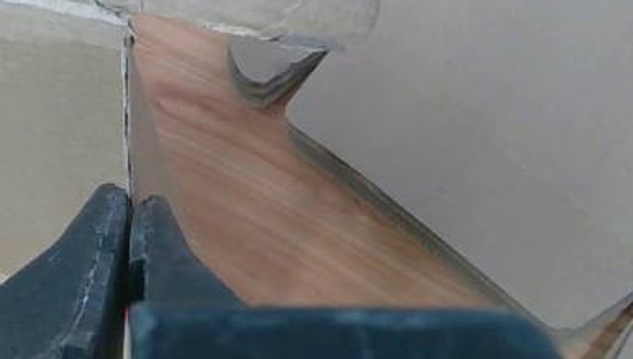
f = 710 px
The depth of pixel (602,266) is 330 mm.
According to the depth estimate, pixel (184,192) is 379 mm from the camera.
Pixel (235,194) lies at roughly 376 mm from the camera.
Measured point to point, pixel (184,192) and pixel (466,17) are 171 mm apart.
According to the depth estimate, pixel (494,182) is 346 mm from the camera.
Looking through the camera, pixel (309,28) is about 129 mm away.
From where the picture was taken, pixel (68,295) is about 85 mm away.
